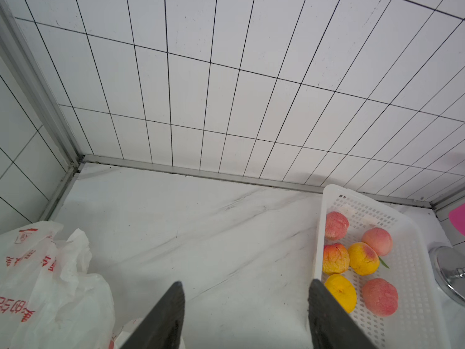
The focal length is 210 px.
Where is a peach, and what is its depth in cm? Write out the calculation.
Pixel: (378, 293)
Edge pixels: (365, 303), (397, 291)
Span in the image = √((397 - 365)² + (303 - 291)²) = 34 px
Physical span ≈ 7.3 cm
Depth = focal length · physical span / span in the image = 210 · 7.3 / 34 = 45.1 cm
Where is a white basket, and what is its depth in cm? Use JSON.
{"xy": [407, 333], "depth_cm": 43.7}
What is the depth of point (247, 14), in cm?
33.9
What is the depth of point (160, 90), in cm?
43.6
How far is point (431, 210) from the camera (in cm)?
73.9
